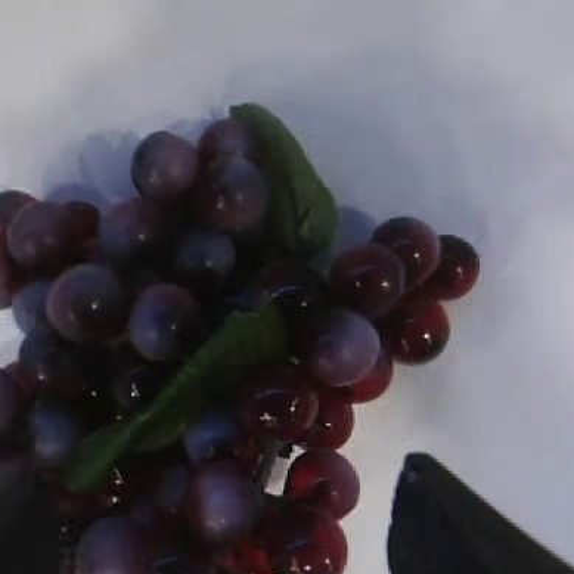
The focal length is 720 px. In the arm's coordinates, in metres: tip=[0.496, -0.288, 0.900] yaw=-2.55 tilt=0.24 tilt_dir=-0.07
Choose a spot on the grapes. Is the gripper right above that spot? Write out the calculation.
Grapes: pixel (196, 382)
Going straight down, the gripper lands at: (252, 390)
Offset right in the image ≈ -0.012 m
Offset up in the image ≈ 0.002 m
Image right, in the arm's axes = (cos(yaw), sin(yaw)) = (cos(-2.55), sin(-2.55)) = (-0.830, -0.558)
Image up, in the arm's axes = (-sin(yaw), cos(yaw)) = (0.558, -0.830)
Move = offset right × image right + offset up × image up = -0.012 × (-0.830, -0.558) + 0.002 × (0.558, -0.830) = (0.011, 0.005) m
Goal = tip + move = (0.496, -0.288) + (0.011, 0.005) = (0.507, -0.283) m
Distance to move = √(0.011² + 0.005²) = 0.012 m
Lined up (within 0.02 m)? 0.012 < 0.02, so yes
